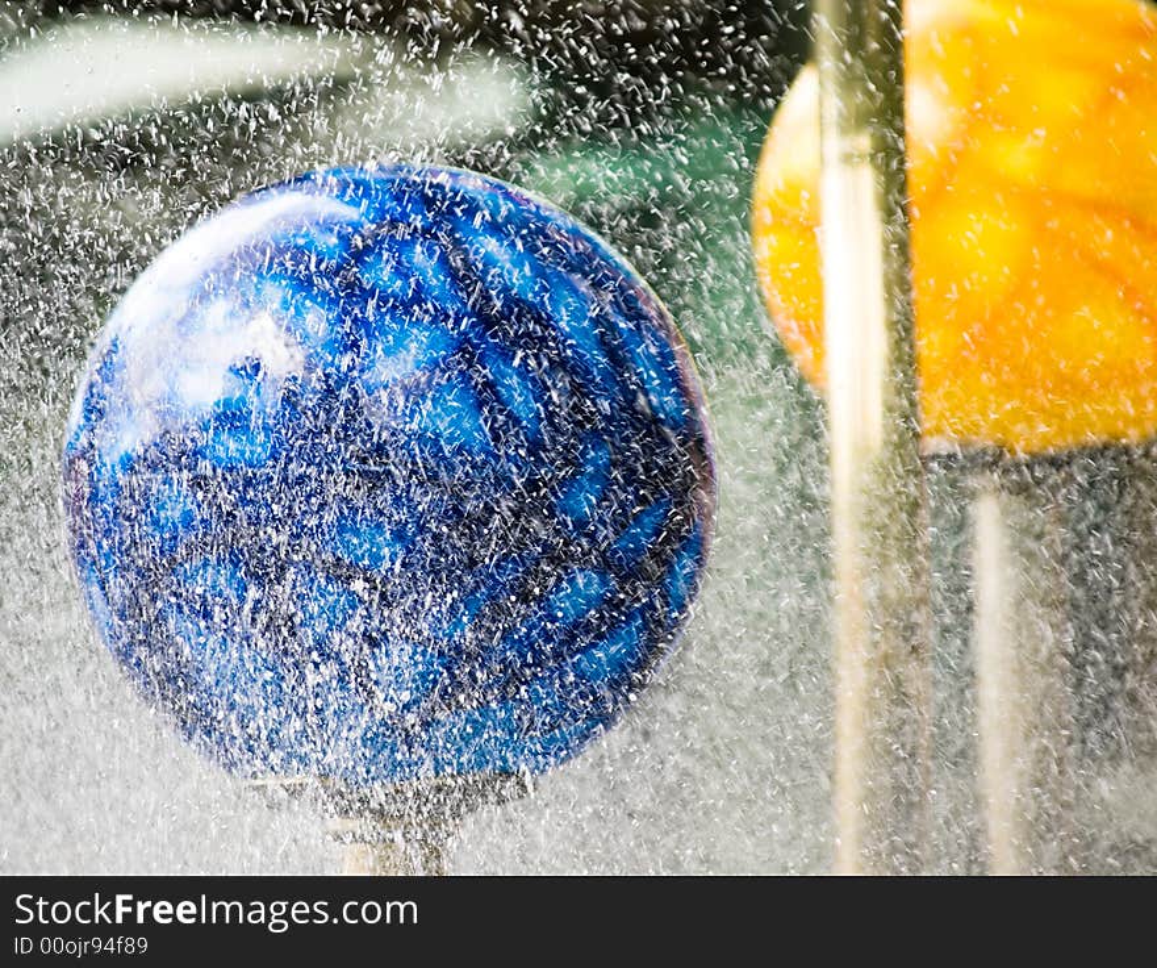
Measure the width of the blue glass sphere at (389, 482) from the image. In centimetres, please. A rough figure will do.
Somewhere near 26 centimetres.
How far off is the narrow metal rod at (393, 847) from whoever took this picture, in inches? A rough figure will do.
It's about 40 inches away.
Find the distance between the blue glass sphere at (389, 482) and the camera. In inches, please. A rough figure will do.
35 inches or so.
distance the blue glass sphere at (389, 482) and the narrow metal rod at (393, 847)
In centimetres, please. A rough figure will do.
Around 20 centimetres.
